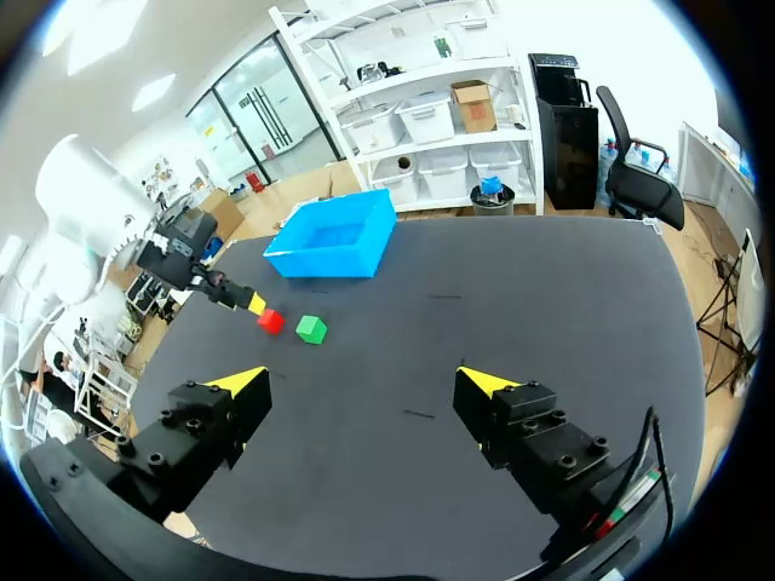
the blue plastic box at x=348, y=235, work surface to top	0.07 m.
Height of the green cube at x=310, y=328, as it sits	0.03 m.
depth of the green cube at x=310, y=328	0.35 m.
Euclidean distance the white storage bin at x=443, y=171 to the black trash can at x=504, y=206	0.42 m.
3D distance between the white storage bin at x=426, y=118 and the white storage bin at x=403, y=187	0.52 m.
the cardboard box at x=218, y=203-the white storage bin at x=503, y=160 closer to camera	The white storage bin.
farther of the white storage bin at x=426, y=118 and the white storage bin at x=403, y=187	The white storage bin at x=403, y=187.
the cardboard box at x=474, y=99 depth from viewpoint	0.94 m.
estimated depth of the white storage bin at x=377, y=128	1.24 m.
